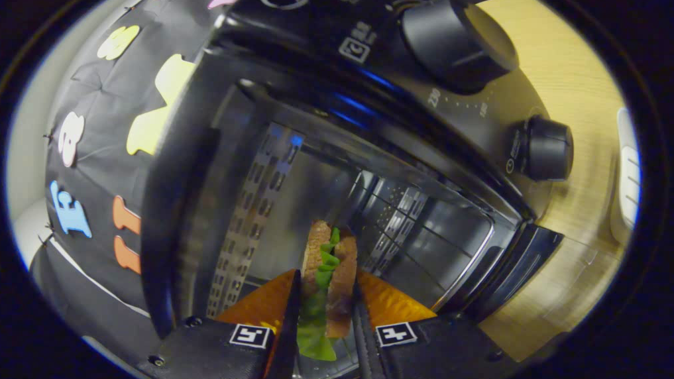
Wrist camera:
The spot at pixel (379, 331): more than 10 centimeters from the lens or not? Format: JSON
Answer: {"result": false}
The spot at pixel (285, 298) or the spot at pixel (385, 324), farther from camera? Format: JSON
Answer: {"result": "spot at pixel (285, 298)"}
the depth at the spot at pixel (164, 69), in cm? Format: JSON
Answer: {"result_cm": 36.1}
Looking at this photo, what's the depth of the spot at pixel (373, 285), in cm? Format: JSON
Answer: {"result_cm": 11.4}
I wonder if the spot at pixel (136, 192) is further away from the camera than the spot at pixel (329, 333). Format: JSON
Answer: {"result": true}
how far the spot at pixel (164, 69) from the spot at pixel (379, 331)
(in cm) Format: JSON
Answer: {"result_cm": 73.4}
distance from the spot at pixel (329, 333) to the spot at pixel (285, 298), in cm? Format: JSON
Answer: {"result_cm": 3.7}
